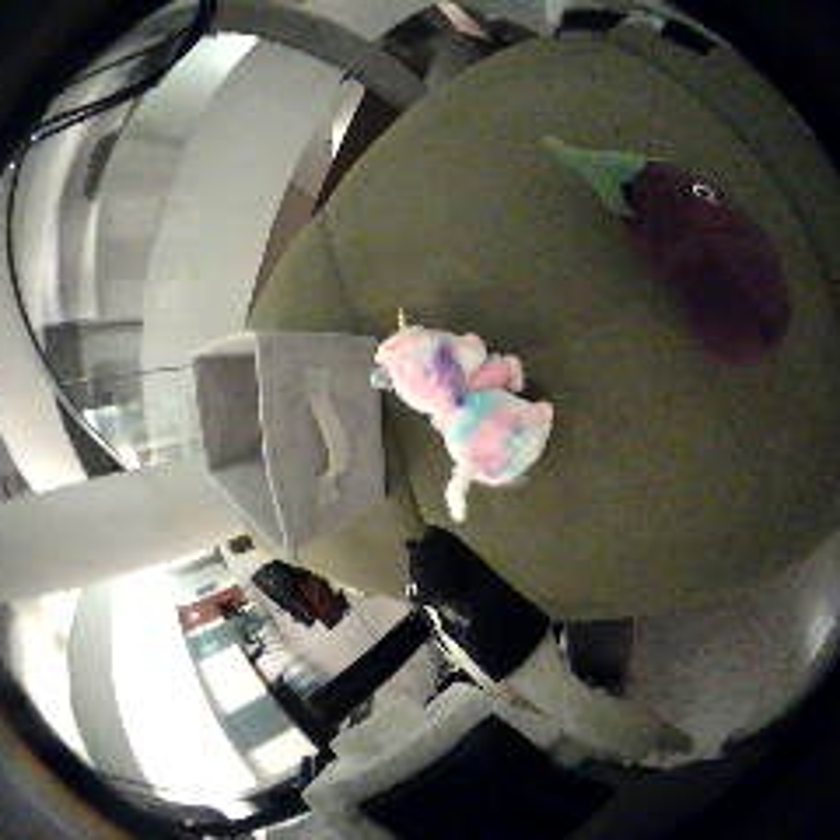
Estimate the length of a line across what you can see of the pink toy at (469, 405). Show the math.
Actual span ~ 12.4 cm
Edges: (425, 329), (513, 481)
Apparent span = sqrt((513 - 425)**2 + (481 - 329)**2) = 176 px
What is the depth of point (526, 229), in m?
0.206
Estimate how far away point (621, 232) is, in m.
0.155
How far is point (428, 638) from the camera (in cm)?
41.1
